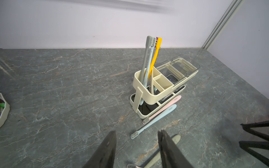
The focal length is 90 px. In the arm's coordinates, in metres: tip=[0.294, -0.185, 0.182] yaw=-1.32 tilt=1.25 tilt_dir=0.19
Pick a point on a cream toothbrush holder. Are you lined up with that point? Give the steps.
Cream toothbrush holder: pixel (160, 87)
Spot straight below the gripper: (122, 161)
Error right in the picture ≈ 0.068 m
Error up in the picture ≈ 0.119 m
Picture right, in the arm's axes = (cos(yaw), sin(yaw)) = (cos(-1.32), sin(-1.32)) = (0.248, -0.969)
Picture up, in the arm's axes = (-sin(yaw), cos(yaw)) = (0.969, 0.248)
Move = error right * picture right + error up * picture up = 0.068 * (0.248, -0.969) + 0.119 * (0.969, 0.248) = (0.132, -0.036) m
New position = tip + move = (0.294, -0.185) + (0.132, -0.036) = (0.426, -0.221) m
Distance to move = sqrt(0.132^2 + (-0.036)^2) = 0.137 m
Lined up (within 0.02 m)? 0.137 >= 0.02, so no
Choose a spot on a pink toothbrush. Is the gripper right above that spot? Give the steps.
Pink toothbrush: pixel (167, 105)
Spot straight below the gripper: (122, 161)
Error right in the picture ≈ 0.138 m
Error up in the picture ≈ 0.145 m
Picture right, in the arm's axes = (cos(yaw), sin(yaw)) = (cos(-1.32), sin(-1.32)) = (0.248, -0.969)
Picture up, in the arm's axes = (-sin(yaw), cos(yaw)) = (0.969, 0.248)
Move = error right * picture right + error up * picture up = 0.138 * (0.248, -0.969) + 0.145 * (0.969, 0.248) = (0.175, -0.098) m
New position = tip + move = (0.294, -0.185) + (0.175, -0.098) = (0.469, -0.283) m
Distance to move = sqrt(0.175^2 + (-0.098)^2) = 0.201 m
Lined up (within 0.02 m)? 0.201 >= 0.02, so no
